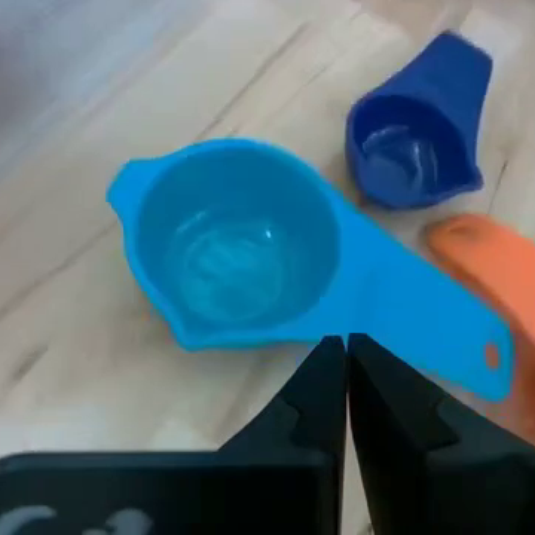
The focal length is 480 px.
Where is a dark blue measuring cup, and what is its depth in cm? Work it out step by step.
Pixel: (412, 124)
Edges: (350, 115), (477, 125)
Span in pixels = √((477 − 350)² + (125 − 115)²) = 127 px
Actual span ≈ 5.0 cm
Distance from the camera = focal length × actual span / span in pixels = 480 × 5.0 / 127 = 18.9 cm
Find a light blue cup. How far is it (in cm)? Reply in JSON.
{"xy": [268, 266], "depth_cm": 16.9}
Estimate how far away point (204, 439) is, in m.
0.15
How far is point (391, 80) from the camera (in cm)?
19.2
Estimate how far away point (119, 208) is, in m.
0.14
